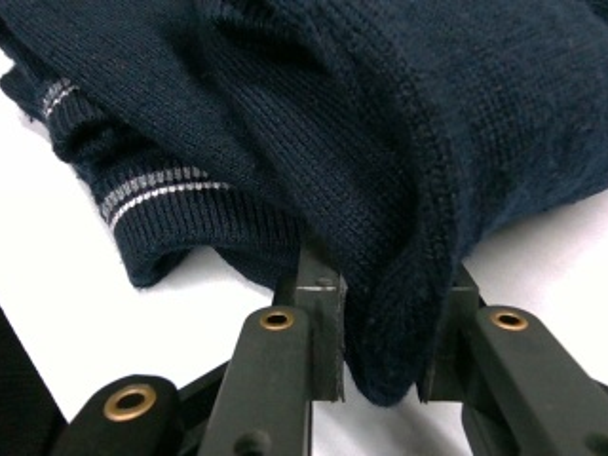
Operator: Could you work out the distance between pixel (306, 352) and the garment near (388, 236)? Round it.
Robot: 1 inch.
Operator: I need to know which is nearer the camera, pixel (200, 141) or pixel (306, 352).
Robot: Pixel (306, 352).
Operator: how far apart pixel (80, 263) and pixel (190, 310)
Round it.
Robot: 2 inches.
